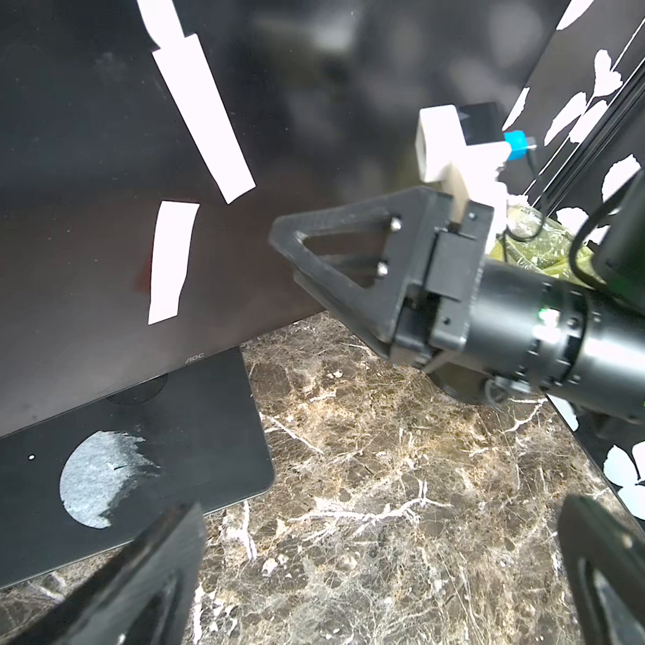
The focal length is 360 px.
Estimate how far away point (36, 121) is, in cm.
13.7
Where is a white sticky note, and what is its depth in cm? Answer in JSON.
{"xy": [180, 59], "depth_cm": 15.3}
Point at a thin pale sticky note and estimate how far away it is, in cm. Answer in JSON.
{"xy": [176, 216], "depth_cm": 19.9}
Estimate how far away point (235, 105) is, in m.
0.180
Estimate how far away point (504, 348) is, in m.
0.163
